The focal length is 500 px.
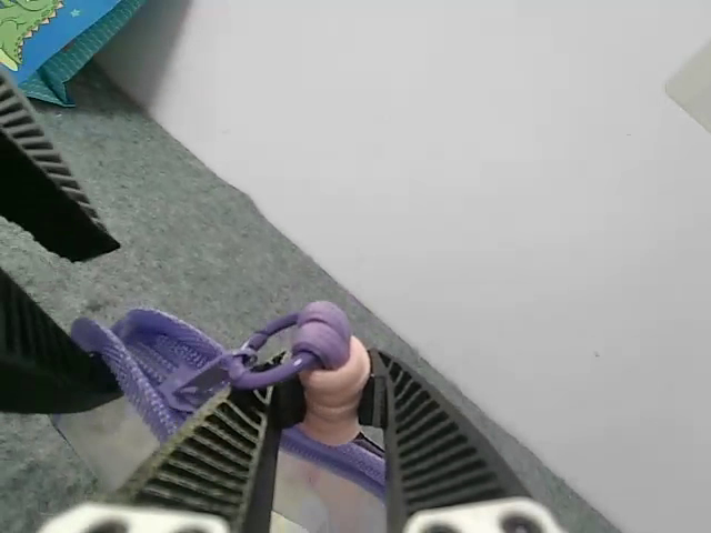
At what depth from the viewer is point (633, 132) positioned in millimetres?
429

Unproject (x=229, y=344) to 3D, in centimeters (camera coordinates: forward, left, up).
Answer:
(40.3, 11.0, -6.3)

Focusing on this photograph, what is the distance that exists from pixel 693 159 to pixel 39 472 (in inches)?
20.44

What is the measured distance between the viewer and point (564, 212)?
0.468 meters

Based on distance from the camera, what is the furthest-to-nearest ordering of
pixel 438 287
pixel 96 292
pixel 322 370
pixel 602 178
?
1. pixel 438 287
2. pixel 602 178
3. pixel 96 292
4. pixel 322 370

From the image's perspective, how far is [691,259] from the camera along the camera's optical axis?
444 mm

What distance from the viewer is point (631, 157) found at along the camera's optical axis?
436 millimetres

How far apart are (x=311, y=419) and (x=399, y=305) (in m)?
0.449

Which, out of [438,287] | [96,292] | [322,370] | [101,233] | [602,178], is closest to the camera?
[322,370]

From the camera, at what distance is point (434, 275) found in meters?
0.536

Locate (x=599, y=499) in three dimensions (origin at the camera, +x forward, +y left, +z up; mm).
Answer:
(557, -259, -258)

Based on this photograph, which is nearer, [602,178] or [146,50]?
[602,178]

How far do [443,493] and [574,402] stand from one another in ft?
1.635

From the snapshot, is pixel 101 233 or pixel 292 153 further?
pixel 292 153

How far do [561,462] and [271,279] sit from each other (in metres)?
0.381

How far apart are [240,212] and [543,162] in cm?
31.0

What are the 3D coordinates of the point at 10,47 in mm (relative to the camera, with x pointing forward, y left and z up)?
(498, 357, 221)

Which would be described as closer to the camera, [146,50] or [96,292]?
[96,292]

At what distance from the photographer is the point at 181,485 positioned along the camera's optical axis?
3.08 inches

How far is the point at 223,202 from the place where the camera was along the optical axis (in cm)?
53.4

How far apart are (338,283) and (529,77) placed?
0.277 m

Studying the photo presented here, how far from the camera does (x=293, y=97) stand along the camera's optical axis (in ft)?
1.790

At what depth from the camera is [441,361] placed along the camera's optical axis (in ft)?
1.856
